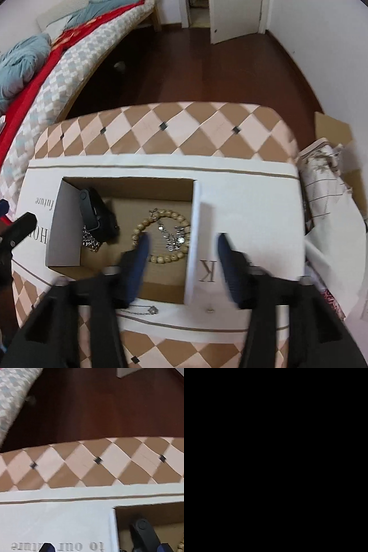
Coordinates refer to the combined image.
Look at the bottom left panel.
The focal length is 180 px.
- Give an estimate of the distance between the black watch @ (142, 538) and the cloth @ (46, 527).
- ~0.146 metres
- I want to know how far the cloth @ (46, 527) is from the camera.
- ~0.247 metres
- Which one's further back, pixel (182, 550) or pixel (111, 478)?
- Pixel (111, 478)
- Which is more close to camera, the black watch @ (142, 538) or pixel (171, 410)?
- The black watch @ (142, 538)
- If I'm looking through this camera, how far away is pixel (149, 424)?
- ~1.098 metres
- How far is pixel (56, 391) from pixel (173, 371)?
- ~1.297 metres
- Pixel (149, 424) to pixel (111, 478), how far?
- ~0.912 metres
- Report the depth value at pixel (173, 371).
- ~1.687 metres
